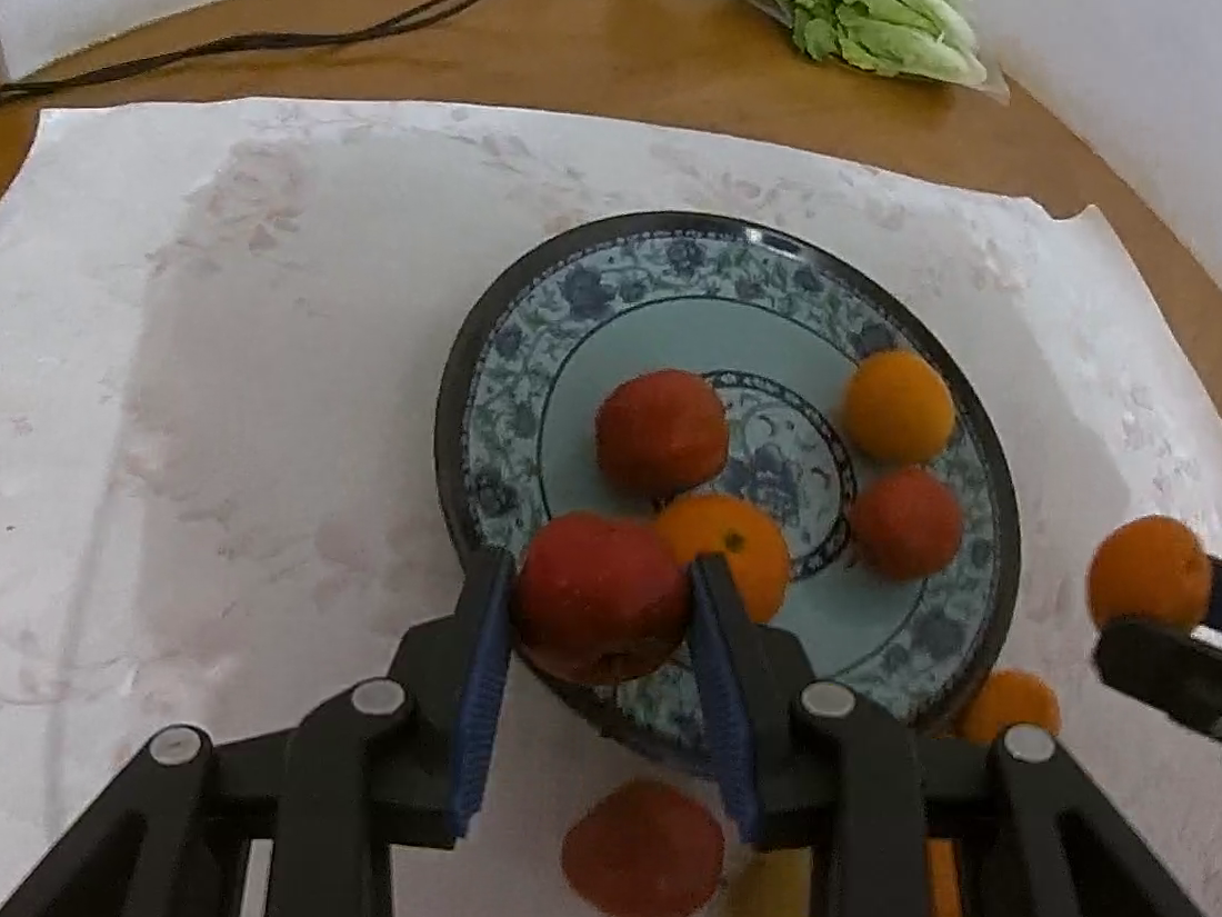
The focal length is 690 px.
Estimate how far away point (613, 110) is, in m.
0.30
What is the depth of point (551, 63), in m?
0.31
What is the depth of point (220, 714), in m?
0.12
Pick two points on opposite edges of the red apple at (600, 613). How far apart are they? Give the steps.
True size ≈ 2.9 cm
Endpoints: (586, 684), (619, 520)
Size in the image = √((619 − 586)² + (684 − 520)²) = 167 px
